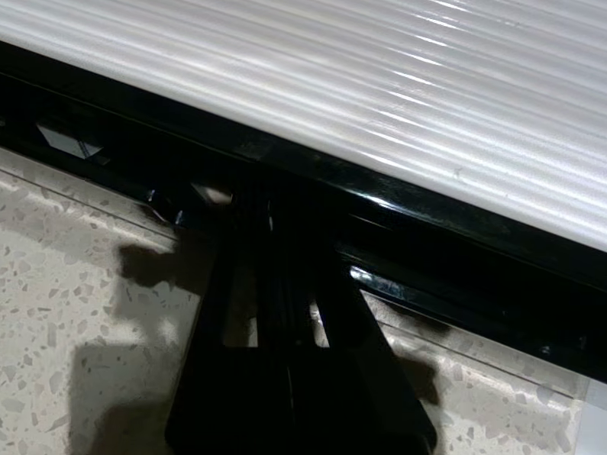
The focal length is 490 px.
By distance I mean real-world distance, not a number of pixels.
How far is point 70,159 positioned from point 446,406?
13.1 cm

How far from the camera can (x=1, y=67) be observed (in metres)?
0.101

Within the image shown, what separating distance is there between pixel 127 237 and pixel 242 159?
7.9cm

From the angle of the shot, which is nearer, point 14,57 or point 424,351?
point 14,57

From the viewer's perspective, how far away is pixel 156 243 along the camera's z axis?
0.531 ft

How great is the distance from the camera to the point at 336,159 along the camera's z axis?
0.334ft

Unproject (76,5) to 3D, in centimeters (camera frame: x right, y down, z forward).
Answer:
(-5.3, -5.2, 10.7)

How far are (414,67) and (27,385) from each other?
14.5cm

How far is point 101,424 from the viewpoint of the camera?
14.8 centimetres

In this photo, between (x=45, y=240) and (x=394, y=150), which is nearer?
(x=394, y=150)

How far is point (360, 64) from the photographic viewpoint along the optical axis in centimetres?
10.8

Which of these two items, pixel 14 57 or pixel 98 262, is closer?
pixel 14 57

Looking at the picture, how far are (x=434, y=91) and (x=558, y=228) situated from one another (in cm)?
3.6

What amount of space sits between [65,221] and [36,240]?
12 millimetres

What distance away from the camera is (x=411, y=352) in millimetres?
162

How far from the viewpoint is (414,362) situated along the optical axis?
0.162m

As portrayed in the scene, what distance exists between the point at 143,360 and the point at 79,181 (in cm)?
6.8

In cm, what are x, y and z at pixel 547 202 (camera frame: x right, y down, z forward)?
(4.7, -0.5, 10.4)

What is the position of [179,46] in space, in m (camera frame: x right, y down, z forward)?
(-0.028, -0.040, 0.106)

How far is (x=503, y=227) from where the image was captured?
101mm

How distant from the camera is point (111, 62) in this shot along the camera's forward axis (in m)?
0.103
